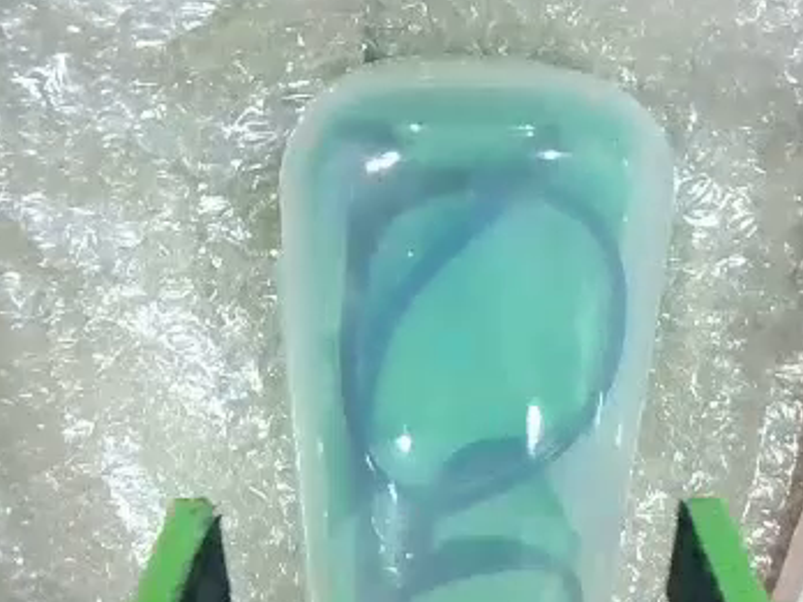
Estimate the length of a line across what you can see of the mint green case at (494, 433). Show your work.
Real span ≈ 6.3 cm
Edge pixels: (294, 433), (635, 433)
Span in the image = 635 - 294 = 341 px
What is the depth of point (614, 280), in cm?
13.6
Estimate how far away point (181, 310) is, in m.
0.148
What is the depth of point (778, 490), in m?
0.167
